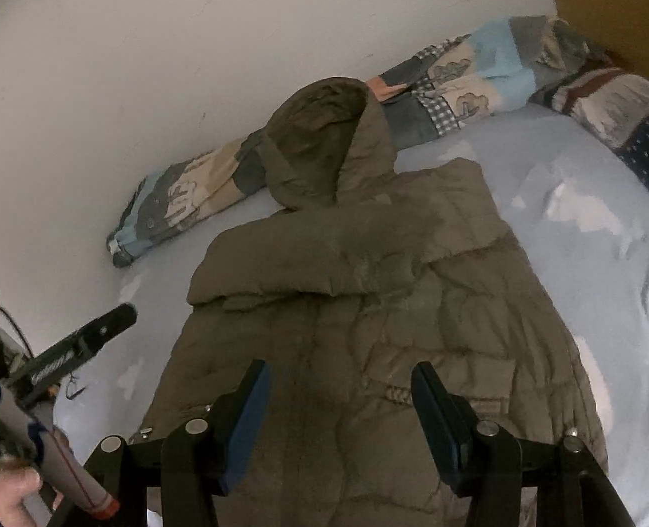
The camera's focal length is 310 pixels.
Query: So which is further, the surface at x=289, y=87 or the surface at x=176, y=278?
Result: The surface at x=289, y=87.
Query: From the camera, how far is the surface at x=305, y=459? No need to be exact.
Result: 24 centimeters.
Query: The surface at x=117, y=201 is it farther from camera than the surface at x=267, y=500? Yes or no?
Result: Yes.
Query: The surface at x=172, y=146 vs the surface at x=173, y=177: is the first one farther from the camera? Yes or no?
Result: Yes.
